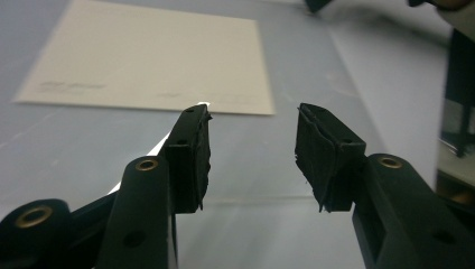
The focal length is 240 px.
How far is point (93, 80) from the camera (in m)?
0.184
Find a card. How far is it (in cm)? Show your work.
Pixel: (151, 57)
Endpoints: (43, 50), (263, 62)
Apparent size = sqrt((263 - 43)^2 + (62 - 50)^2) = 220 px
True size ≈ 18.4 cm
Distance = focal length * true size / apparent size = 240 * 18.4 / 220 = 20.1 cm
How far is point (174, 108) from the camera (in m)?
0.182
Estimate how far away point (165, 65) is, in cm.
20.6
